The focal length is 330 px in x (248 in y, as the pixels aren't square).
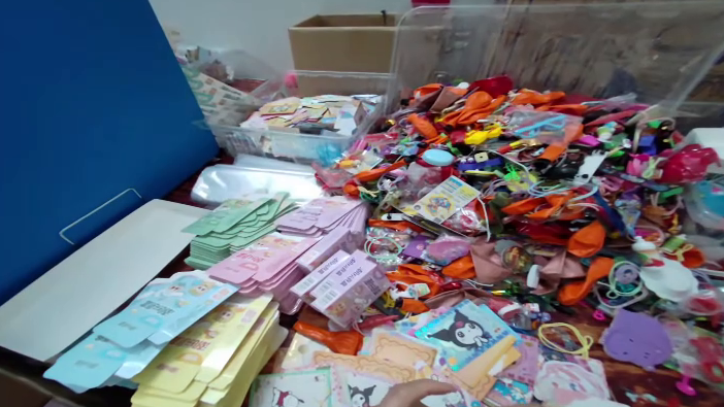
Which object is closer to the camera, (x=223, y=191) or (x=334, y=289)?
(x=334, y=289)

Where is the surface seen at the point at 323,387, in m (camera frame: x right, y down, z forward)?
(-0.042, 0.261, 0.324)

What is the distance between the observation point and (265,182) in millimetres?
607

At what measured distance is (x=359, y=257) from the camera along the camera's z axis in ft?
1.271

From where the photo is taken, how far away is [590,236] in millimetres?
419

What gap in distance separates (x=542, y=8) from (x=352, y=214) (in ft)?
1.860

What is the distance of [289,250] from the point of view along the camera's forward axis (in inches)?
16.40

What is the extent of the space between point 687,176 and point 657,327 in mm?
237

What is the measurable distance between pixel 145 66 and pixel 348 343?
617mm

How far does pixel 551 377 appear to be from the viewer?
0.349 m

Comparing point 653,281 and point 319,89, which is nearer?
point 653,281

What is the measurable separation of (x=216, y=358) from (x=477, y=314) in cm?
29.2

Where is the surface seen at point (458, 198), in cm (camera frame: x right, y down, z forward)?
(13.6, -0.8, 49.1)

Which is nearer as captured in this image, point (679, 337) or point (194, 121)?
point (679, 337)

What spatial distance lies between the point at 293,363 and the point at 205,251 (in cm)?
22.5

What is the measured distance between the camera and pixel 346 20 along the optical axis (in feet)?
3.236

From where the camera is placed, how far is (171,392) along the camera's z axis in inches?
10.08

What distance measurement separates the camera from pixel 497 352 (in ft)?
1.163

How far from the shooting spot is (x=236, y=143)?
682 mm

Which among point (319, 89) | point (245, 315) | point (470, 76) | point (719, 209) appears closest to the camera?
point (245, 315)

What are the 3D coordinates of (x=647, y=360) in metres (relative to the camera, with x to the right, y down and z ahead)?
(0.313, 0.233, 0.378)

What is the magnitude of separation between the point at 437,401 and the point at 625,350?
23.6 centimetres

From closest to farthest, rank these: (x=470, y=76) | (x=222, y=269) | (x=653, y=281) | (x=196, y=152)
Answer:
(x=222, y=269) → (x=653, y=281) → (x=196, y=152) → (x=470, y=76)
